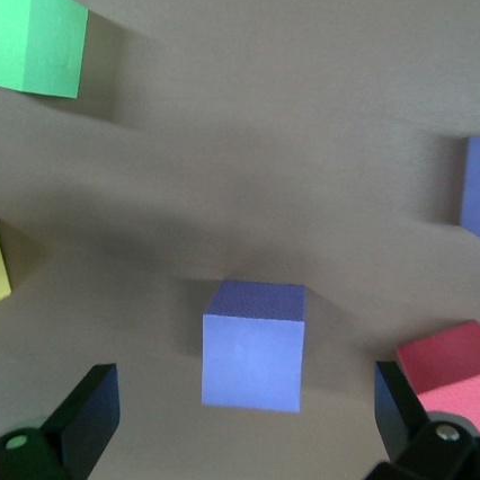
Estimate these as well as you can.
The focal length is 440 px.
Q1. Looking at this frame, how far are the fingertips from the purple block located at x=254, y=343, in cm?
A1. It measures 9.1 cm.

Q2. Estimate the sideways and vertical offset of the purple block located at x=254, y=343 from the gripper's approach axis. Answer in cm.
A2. Move 0.1 cm to the left and 2.7 cm down.

